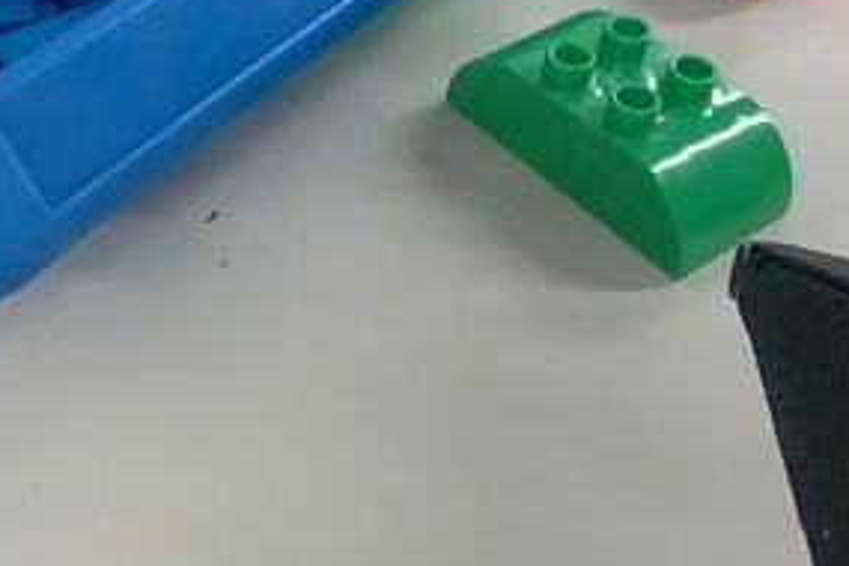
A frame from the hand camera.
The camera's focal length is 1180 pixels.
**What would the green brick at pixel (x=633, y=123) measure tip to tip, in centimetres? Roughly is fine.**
6 cm end to end.

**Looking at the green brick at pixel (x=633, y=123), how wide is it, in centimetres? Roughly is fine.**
I'd estimate 3 cm.

